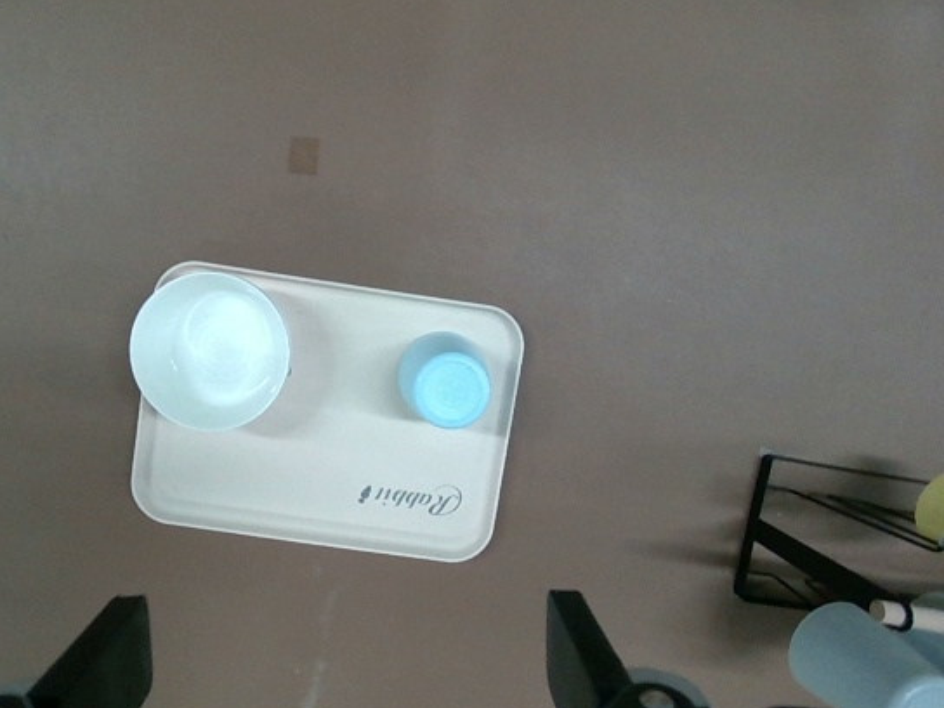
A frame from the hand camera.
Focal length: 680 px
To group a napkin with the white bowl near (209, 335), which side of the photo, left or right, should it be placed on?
left
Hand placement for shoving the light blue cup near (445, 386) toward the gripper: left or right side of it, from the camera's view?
right
